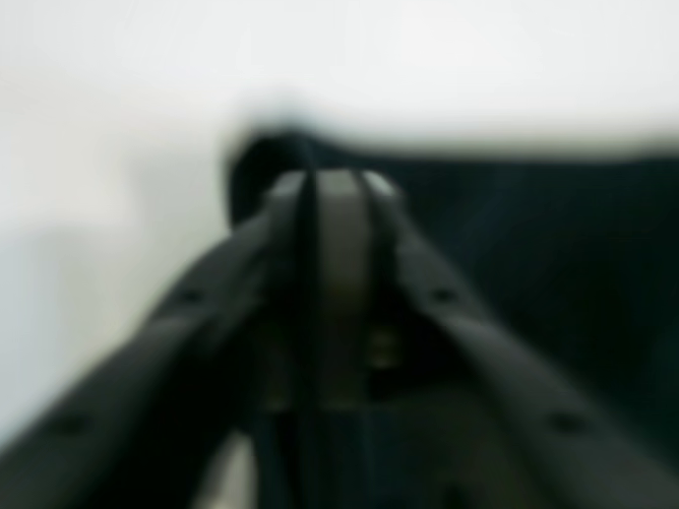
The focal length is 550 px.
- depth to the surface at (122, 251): 17.0 cm
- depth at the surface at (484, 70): 19.2 cm
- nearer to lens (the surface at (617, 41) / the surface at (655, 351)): the surface at (655, 351)
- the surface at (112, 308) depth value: 16.6 cm
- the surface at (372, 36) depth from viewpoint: 19.2 cm
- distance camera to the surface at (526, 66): 19.3 cm
